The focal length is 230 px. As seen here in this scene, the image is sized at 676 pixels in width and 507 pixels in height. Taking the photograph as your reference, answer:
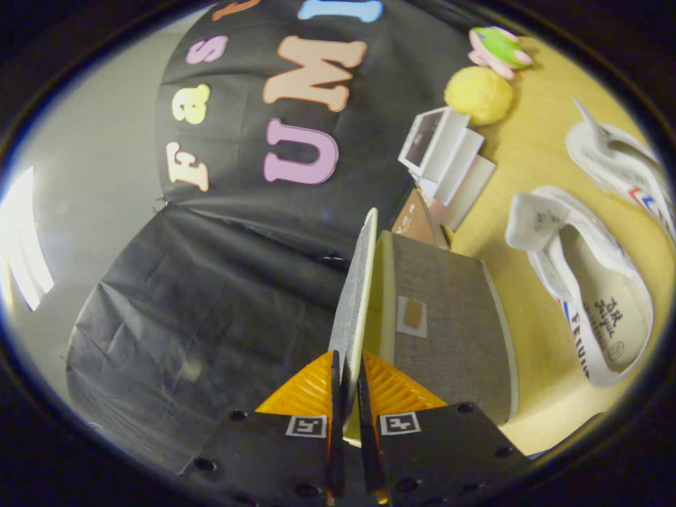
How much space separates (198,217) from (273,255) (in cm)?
57.7

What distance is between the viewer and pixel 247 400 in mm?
556

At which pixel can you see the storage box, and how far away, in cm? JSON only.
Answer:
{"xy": [446, 317], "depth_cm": 19.6}

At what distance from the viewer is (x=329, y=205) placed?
1007 mm

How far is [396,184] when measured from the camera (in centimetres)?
86.0

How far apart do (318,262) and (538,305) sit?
0.957 meters

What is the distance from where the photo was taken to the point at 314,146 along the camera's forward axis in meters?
0.812

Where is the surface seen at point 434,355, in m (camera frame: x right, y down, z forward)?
(0.080, 0.096, 0.162)

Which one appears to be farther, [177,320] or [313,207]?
[313,207]

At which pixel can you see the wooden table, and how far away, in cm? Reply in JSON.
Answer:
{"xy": [524, 162], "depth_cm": 23.7}

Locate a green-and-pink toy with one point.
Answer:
(499, 48)

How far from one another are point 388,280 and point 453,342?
9.2 centimetres

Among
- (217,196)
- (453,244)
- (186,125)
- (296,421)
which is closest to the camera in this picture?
(296,421)

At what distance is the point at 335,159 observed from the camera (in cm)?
84.1

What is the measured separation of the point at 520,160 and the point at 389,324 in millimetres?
344

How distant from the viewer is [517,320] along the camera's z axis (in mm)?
191

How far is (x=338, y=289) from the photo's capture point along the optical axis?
0.971 metres

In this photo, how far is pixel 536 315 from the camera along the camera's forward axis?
16.6 centimetres

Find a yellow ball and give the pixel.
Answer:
[478,95]

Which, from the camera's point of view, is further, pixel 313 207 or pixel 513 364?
pixel 313 207

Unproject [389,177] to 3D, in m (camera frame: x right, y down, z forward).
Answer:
(0.197, -0.343, 0.848)
